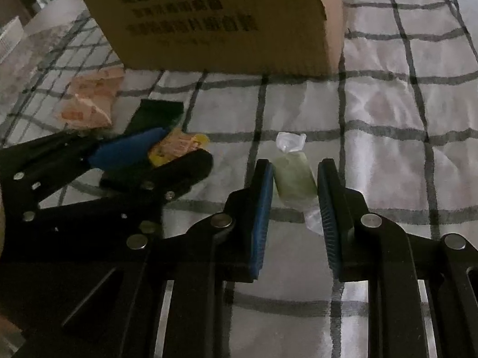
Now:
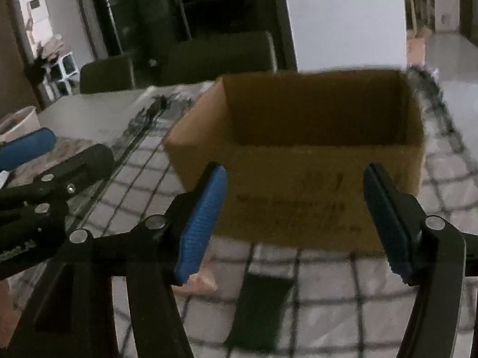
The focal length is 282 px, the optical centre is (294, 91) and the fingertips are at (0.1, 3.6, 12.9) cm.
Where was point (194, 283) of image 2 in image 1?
[86, 112]
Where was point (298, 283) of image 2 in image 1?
[191, 111]
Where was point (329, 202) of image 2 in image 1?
out of view
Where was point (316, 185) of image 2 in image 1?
out of view
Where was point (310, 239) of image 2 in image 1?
[212, 54]
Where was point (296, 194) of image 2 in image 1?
out of view
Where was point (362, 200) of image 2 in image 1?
out of view
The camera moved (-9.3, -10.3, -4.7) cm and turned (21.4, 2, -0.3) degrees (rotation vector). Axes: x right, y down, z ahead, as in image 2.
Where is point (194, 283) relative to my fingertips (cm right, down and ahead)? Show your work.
Same point in image 1: (86, 112)
Lens distortion: too large to triangulate
Estimated depth ≈ 22.7 cm
Right of the camera ≈ -10.4 cm
Down from the camera ≈ 19.8 cm
Offset = (right, down, depth) - fingertips = (-10.4, 19.8, 22.7) - (0.1, 3.6, 12.9) = (-10.5, 16.2, 9.8) cm
Would closing now pinch that exact spot? no
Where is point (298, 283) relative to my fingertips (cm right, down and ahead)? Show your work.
Same point in image 1: (191, 111)
Lens distortion: large, but it has little effect on this depth
Corrected for the turn = (191, 111) rotated by (-21.4, -2, 0.3) degrees = (168, 226)
Parallax in x = 168 - 298 = -130 px
Pixels from centre = 168 - 294 = -126 px
Depth = (focal length * move right - pixels from centre * move ahead) / parallax = (282 * (-9.3) - (-126) * (-4.7)) / (-130) = (-2622.6 - 592.2) / (-130) = -3214.8 / (-130) = 24.7 cm
Right of the camera ≈ 0.3 cm
Down from the camera ≈ 20.3 cm
Offset = (right, down, depth) - fingertips = (0.3, 20.3, 24.7) - (0.1, 3.6, 12.9) = (0.2, 16.7, 11.8) cm
Would closing now pinch that exact spot? no
